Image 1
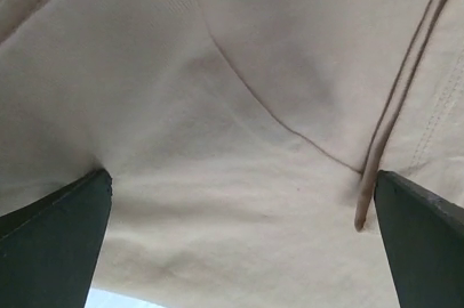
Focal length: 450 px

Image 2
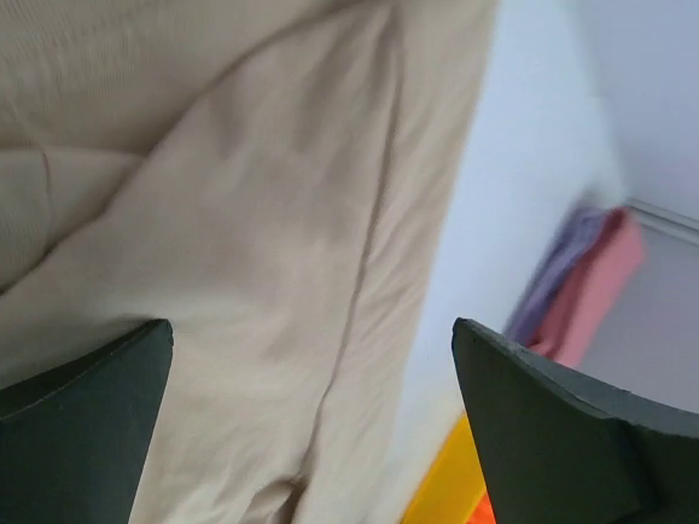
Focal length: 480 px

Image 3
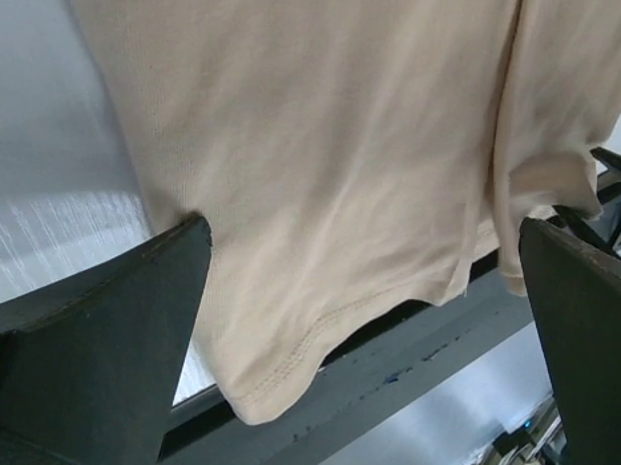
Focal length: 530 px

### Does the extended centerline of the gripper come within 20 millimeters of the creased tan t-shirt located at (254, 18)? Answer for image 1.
no

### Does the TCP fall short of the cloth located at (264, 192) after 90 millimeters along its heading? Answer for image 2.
no

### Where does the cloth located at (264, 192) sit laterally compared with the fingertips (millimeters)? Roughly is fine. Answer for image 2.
16 millimeters left

